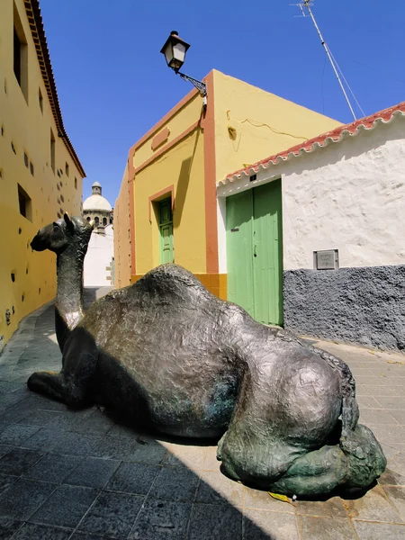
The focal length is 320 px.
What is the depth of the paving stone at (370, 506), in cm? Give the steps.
Edge pixels: (342, 501), (404, 504)
Physical size ≈ 26.0 cm
Size in pixels = √((404 − 342)² + (504 − 501)²) = 62 px
Distance = focal length × physical size ÷ size in pixels = 320 × 26.0 ÷ 62 = 134.2 cm
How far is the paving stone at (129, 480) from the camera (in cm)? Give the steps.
Edge pixels: (106, 488), (159, 467)
Physical size ≈ 26.6 cm
Size in pixels = √((159 − 106)² + (488 − 467)²) = 57 px
Distance = focal length × physical size ÷ size in pixels = 320 × 26.6 ÷ 57 = 149.3 cm
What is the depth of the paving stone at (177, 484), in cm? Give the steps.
Edge pixels: (152, 484), (198, 484)
Physical size ≈ 20.9 cm
Size in pixels = 198 − 152 = 46 px
Distance = focal length × physical size ÷ size in pixels = 320 × 20.9 ÷ 46 = 145.4 cm
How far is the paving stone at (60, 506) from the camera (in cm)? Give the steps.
Edge pixels: (31, 519), (97, 492)
Physical size ≈ 29.8 cm
Size in pixels = √((97 − 31)² + (519 − 492)²) = 71 px
Distance = focal length × physical size ÷ size in pixels = 320 × 29.8 ÷ 71 = 134.3 cm
